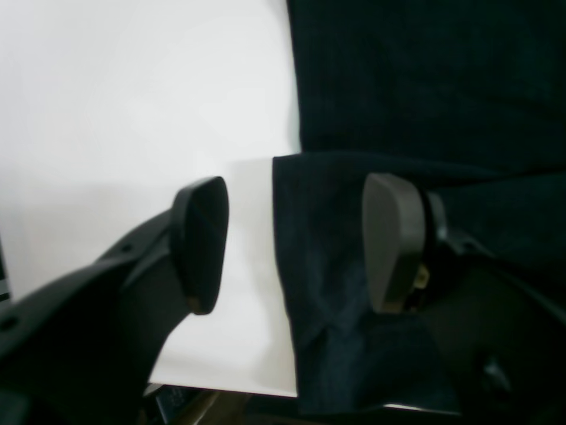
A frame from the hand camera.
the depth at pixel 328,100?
Roughly 181 mm
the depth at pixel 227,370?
Roughly 247 mm
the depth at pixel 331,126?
Roughly 182 mm
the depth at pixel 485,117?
Roughly 152 mm
